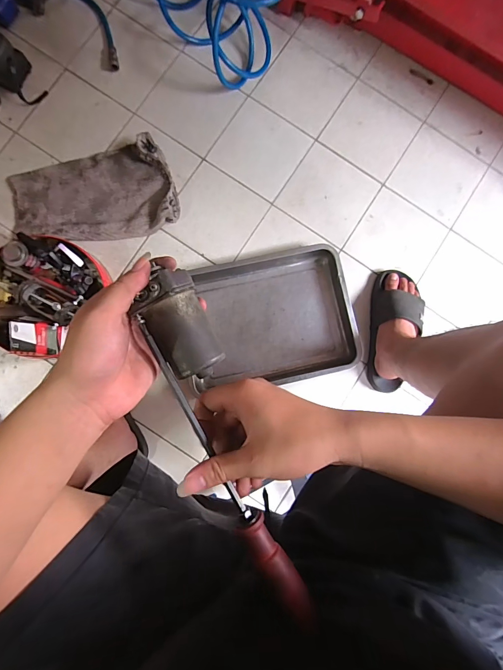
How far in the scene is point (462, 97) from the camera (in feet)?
2.89

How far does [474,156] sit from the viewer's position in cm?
86.7

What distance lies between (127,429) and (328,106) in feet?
2.94

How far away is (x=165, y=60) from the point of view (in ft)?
2.75

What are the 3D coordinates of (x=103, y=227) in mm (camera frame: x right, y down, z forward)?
(-343, -248, 792)

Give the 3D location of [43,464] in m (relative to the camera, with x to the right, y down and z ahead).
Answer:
(-0.147, 0.091, 0.241)

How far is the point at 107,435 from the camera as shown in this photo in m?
0.60

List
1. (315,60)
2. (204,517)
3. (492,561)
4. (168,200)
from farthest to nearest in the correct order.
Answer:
1. (315,60)
2. (168,200)
3. (204,517)
4. (492,561)

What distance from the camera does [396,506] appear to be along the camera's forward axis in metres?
0.37

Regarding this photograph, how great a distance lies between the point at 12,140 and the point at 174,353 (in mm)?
862

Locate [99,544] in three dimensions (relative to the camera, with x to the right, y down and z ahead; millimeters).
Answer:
(-149, 206, 335)

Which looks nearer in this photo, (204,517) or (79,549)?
(79,549)

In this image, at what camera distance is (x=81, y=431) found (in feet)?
0.83

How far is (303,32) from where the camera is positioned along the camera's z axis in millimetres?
866

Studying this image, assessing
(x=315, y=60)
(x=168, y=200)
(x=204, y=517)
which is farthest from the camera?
(x=315, y=60)

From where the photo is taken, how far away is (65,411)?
243 mm

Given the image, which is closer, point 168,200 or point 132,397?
point 132,397

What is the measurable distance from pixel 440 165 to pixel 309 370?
1.991 ft

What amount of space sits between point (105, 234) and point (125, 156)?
7.52 inches

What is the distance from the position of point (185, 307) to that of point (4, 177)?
0.81 m

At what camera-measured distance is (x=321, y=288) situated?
31.79 inches

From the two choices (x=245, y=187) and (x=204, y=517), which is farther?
(x=245, y=187)

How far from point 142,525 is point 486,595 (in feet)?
1.12
